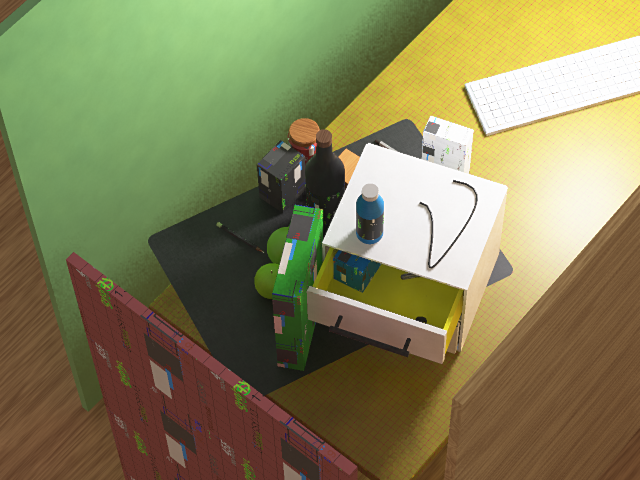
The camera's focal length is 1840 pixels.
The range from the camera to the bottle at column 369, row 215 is three hundred twenty-seven centimetres.
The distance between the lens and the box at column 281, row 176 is three hundred fifty-seven centimetres.
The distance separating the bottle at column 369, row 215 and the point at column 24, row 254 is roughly one hundred sixty-one centimetres.
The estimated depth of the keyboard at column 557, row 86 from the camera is three hundred eighty centimetres.
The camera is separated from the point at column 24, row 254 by four hundred sixty-four centimetres.
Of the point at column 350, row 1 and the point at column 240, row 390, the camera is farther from the point at column 350, row 1.
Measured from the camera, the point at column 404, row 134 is three hundred seventy-six centimetres away.
